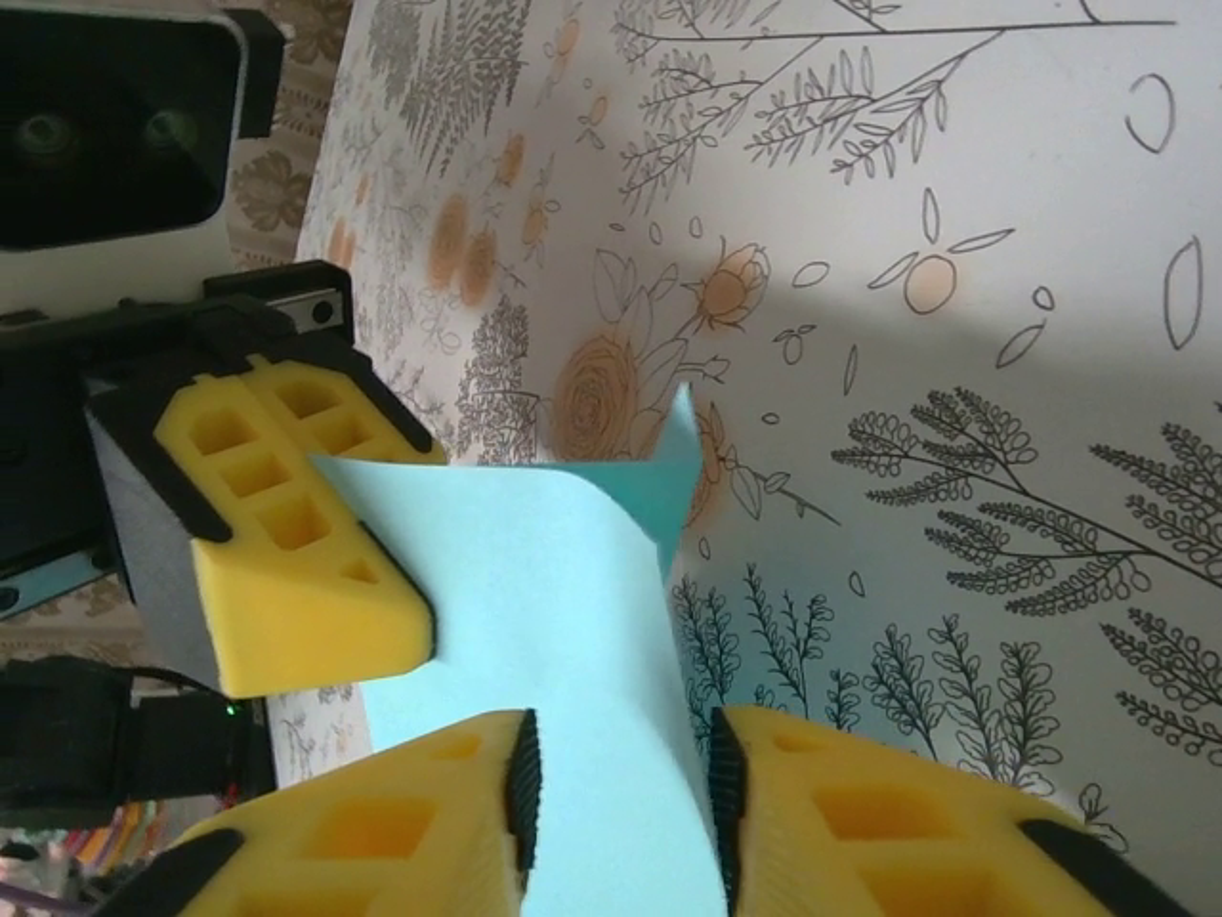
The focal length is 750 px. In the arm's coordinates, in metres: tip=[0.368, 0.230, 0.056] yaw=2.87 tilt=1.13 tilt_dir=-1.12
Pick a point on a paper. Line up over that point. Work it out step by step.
Paper: pixel (554, 574)
Where the gripper would land: (849, 728)
Gap right in the picture ≈ -0.013 m
Gap up in the picture ≈ 0.023 m
Picture right, in the arm's axes = (cos(yaw), sin(yaw)) = (cos(2.87), sin(2.87)) = (-0.963, 0.268)
Picture up, in the arm's axes = (-sin(yaw), cos(yaw)) = (-0.268, -0.963)
Move = gap right * picture right + gap up * picture up = -0.013 * (-0.963, 0.268) + 0.023 * (-0.268, -0.963) = (0.006, -0.026) m
New position = tip + move = (0.368, 0.230) + (0.006, -0.026) = (0.374, 0.204) m
Distance to move = sqrt(0.006^2 + (-0.026)^2) = 0.027 m
Lined up before the move (within 0.02 m)? 0.027 >= 0.02, so no
